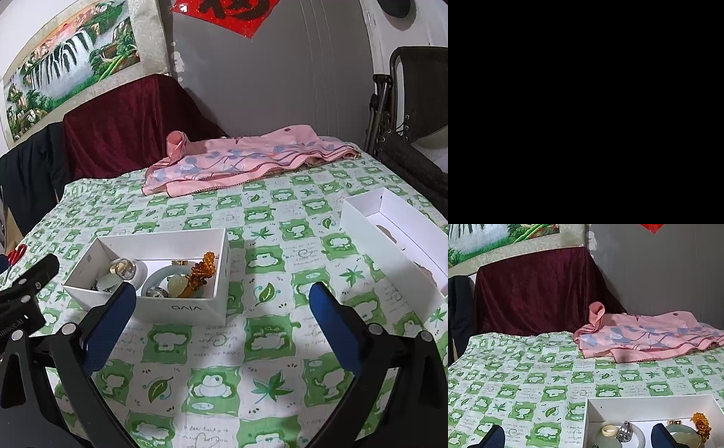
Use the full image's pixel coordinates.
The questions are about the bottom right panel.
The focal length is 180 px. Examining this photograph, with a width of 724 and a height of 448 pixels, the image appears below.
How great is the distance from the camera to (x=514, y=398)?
0.29 meters

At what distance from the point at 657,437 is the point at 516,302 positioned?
60.0 centimetres

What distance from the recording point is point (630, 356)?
15.48 inches

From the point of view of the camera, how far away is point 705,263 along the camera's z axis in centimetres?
68.9

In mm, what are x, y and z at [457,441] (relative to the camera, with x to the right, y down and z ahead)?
(-195, 146, 188)

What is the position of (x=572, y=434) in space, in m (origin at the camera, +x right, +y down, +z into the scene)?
(-0.017, 0.128, 0.214)

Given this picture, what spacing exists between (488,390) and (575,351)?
230 millimetres

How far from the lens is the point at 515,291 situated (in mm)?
580

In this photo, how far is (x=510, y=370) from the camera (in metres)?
0.39

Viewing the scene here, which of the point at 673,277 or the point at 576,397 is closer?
the point at 576,397

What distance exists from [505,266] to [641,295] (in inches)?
22.04

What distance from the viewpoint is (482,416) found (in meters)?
0.25

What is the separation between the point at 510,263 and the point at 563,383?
1.523ft

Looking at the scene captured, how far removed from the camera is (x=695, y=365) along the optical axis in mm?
368

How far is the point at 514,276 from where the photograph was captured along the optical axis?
1.858 feet

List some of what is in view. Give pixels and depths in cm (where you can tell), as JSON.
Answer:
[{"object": "cream ring", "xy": [609, 430]}, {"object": "jade bangle", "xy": [640, 441]}, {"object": "maroon cloth", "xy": [539, 292], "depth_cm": 58.1}, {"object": "pink folded garment", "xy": [649, 339], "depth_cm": 47.6}]

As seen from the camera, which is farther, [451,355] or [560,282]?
[451,355]

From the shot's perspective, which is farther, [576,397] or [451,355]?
[451,355]
